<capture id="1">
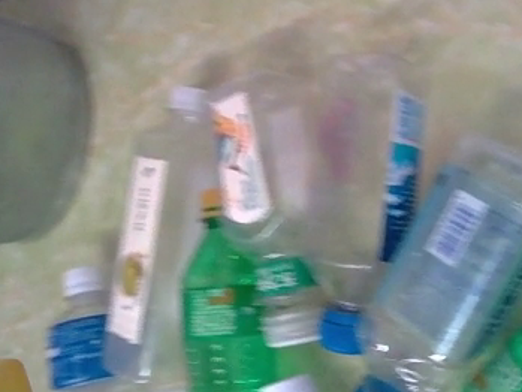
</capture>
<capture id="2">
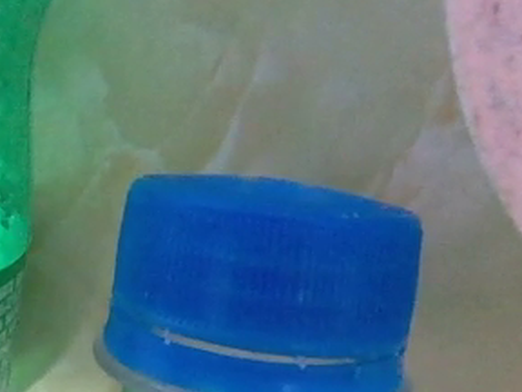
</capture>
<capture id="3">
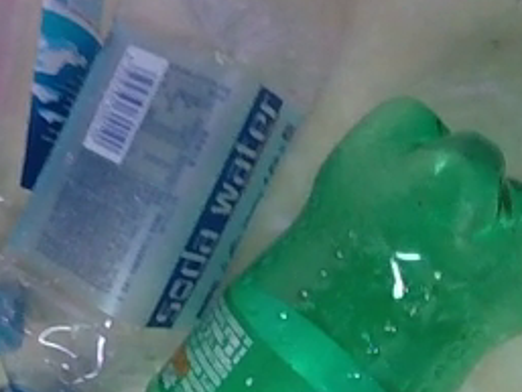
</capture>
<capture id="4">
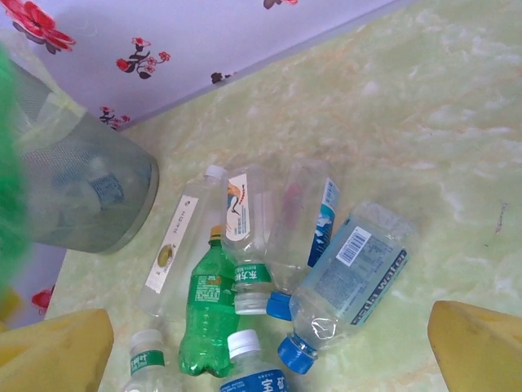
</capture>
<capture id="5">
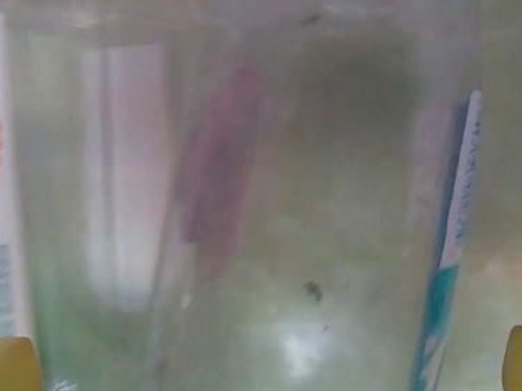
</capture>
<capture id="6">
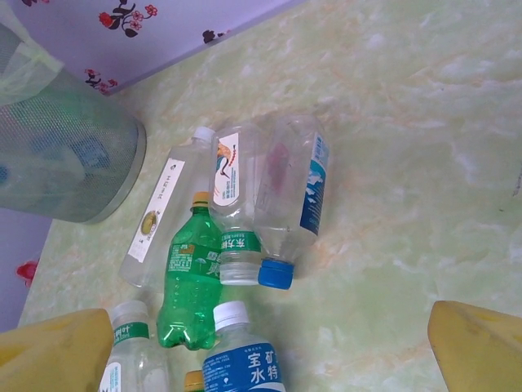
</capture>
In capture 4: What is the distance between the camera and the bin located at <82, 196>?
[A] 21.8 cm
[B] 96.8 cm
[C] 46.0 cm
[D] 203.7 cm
[C]

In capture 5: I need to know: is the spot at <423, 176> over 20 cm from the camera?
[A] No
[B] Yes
[A]

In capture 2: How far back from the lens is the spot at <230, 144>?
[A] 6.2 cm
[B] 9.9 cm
[B]

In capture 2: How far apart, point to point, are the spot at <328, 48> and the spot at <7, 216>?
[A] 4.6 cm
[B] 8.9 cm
[A]

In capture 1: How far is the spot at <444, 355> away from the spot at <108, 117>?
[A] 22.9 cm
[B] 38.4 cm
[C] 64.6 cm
[B]

